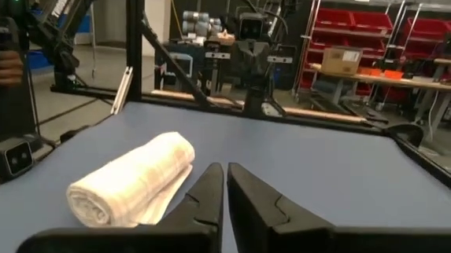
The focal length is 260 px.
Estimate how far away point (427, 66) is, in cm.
314.5
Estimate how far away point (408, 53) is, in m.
3.393
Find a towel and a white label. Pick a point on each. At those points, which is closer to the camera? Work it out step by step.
Towel: pixel (119, 198), depth ≈ 28.2 cm
White label: pixel (61, 2), depth ≈ 70.9 cm
Comparison: 28.2 < 70.9
Answer: towel
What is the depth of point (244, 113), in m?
0.726
